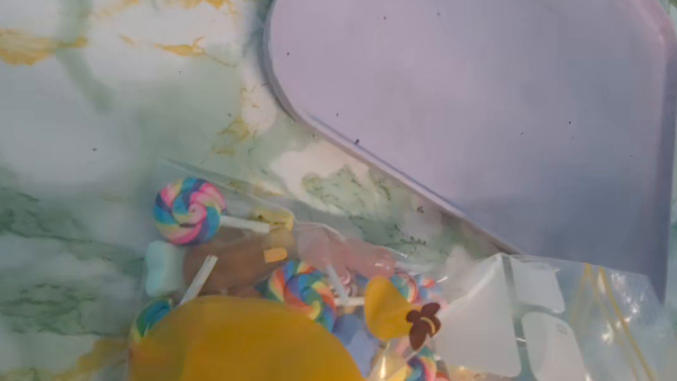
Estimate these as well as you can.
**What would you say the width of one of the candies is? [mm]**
approx. 26 millimeters

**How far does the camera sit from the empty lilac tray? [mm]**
approx. 261 millimeters

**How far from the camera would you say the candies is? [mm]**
approx. 159 millimeters

